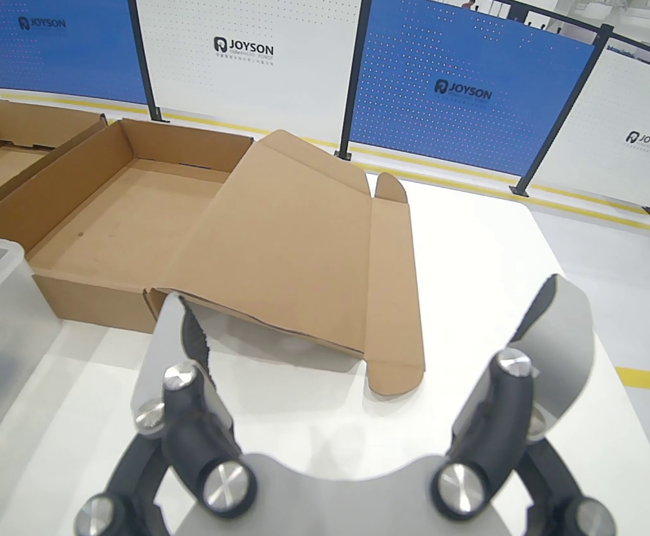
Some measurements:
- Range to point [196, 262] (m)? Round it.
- Somewhere near 0.30m.
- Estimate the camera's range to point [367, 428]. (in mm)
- Looks like 263mm.
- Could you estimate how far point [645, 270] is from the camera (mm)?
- The camera is 1678mm from point [645, 270].
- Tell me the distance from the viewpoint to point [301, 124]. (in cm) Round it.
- It's about 239cm away.
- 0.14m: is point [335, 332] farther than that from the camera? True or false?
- True.
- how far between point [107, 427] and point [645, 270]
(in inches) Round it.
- About 102in, straight-line.
